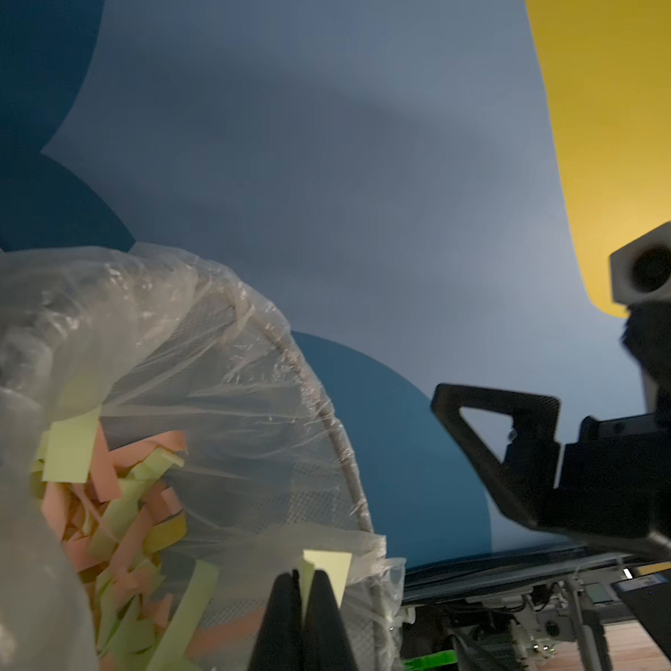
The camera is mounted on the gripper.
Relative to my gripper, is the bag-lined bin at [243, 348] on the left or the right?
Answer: Left, I think.
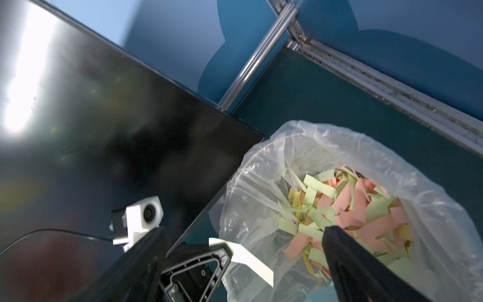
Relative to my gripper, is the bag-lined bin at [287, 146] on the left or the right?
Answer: Right, I think.
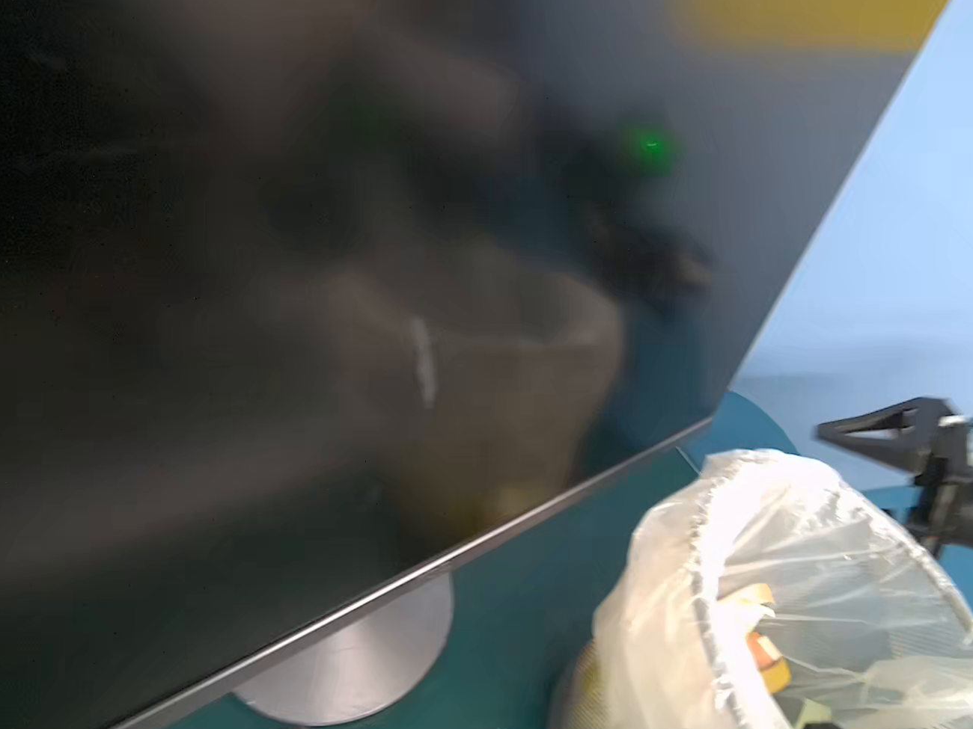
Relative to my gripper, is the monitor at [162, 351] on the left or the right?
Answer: Left, I think.
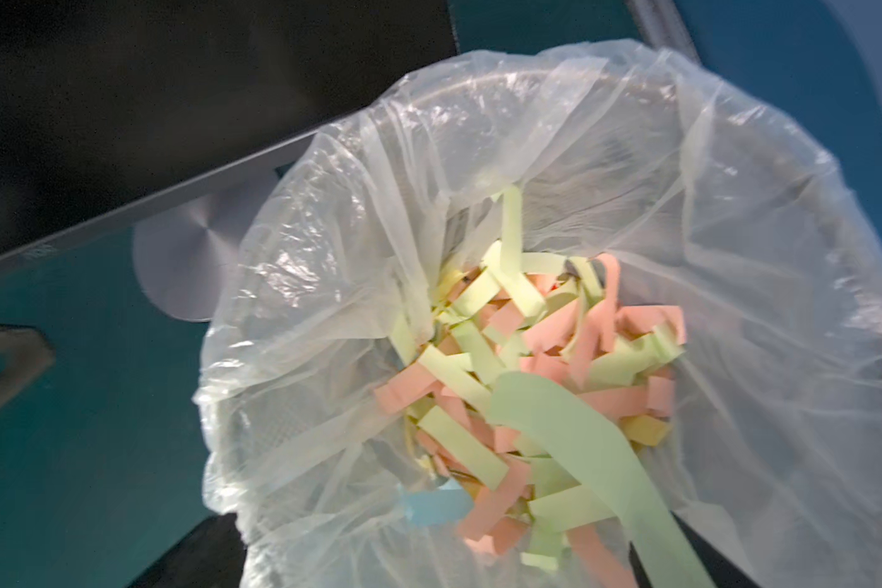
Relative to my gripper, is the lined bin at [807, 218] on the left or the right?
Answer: Right, I think.
